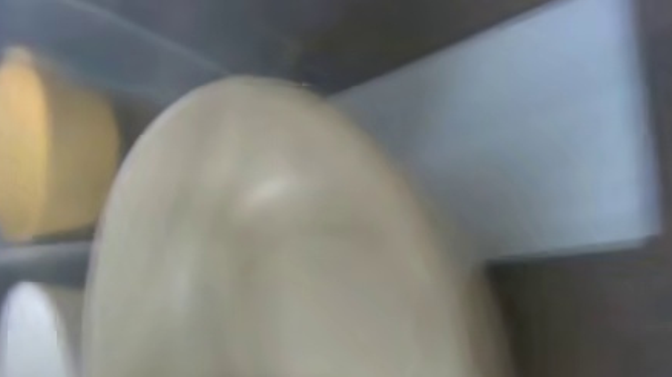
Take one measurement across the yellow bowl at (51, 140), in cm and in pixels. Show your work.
Real span ~ 9.8 cm
Edge pixels: (50, 72), (50, 233)
Span in the image = 233 - 72 = 161 px
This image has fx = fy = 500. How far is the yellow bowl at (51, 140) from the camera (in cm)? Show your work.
Depth = focal length * real span / span in the image = 500 * 9.8 / 161 = 30.4 cm
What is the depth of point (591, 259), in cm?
14.5
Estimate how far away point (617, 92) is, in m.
0.139
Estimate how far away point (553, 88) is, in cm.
15.0
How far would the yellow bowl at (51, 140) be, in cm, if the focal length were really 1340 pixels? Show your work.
Depth = focal length * real span / span in the image = 1340 * 9.8 / 161 = 81.6 cm
